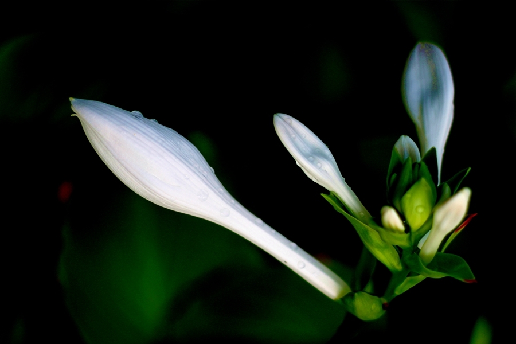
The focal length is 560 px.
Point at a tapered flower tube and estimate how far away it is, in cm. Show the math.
Location: (187, 183)
Opposite edges: (72, 102), (345, 293)
Size in the image = sqrt((345 - 72)**2 + (293 - 102)**2) = 333 px
Real size ~ 6.3 cm
Distance from the camera = focal length * real size / size in the image = 560 * 6.3 / 333 = 10.6 cm
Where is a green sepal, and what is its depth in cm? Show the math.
Location: (370, 238)
Opposite edges: (324, 194), (401, 269)
Size in the image = sqrt((401 - 324)**2 + (269 - 194)**2) = 107 px
Real size ~ 2.1 cm
Distance from the camera = focal length * real size / size in the image = 560 * 2.1 / 107 = 11.0 cm
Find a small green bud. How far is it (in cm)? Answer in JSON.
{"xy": [418, 203], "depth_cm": 10.2}
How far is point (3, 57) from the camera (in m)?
0.14
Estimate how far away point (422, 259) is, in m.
0.11
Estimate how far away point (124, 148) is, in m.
0.10
